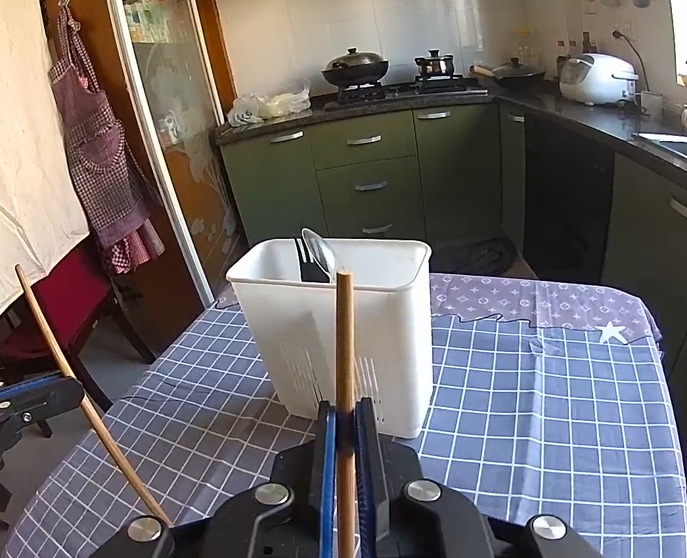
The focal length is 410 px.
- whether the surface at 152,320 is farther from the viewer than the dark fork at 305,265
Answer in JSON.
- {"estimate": true}
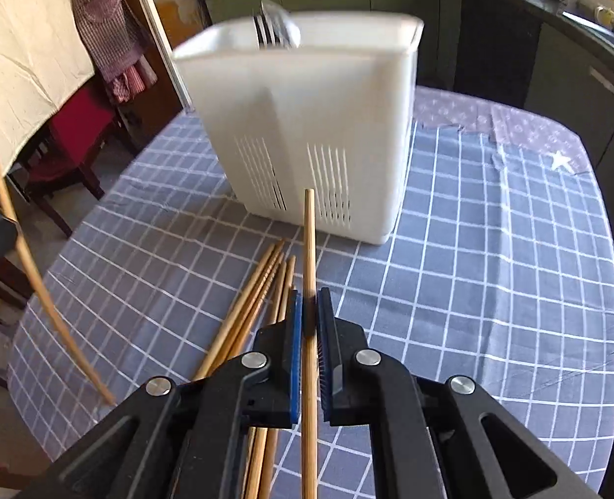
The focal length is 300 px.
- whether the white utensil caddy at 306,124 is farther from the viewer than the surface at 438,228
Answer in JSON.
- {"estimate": false}
